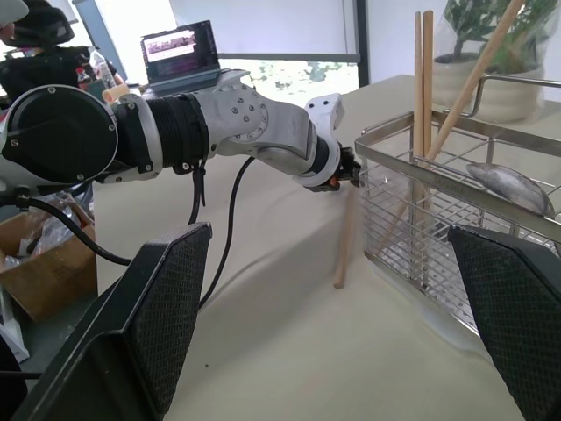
Give me the width of the metal spoon, please. 0.6 inches
What is the depth value of the metal spoon? 7.3 inches
